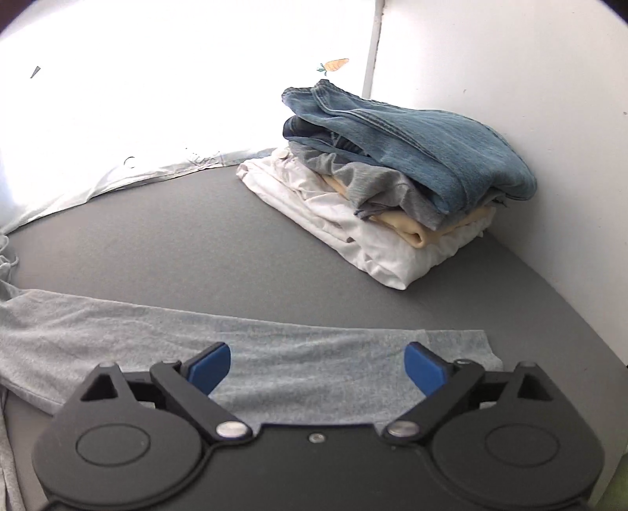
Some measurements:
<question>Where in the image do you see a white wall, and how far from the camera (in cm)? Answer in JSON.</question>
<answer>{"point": [510, 79], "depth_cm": 29.0}</answer>
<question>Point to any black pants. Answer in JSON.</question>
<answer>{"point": null}</answer>
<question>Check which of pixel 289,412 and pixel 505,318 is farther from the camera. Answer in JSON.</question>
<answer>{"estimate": "pixel 505,318"}</answer>
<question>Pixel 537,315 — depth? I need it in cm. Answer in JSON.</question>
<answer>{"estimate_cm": 29.5}</answer>
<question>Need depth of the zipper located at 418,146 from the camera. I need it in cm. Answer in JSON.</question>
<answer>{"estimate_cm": null}</answer>
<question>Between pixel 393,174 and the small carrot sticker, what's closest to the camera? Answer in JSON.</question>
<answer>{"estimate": "pixel 393,174"}</answer>
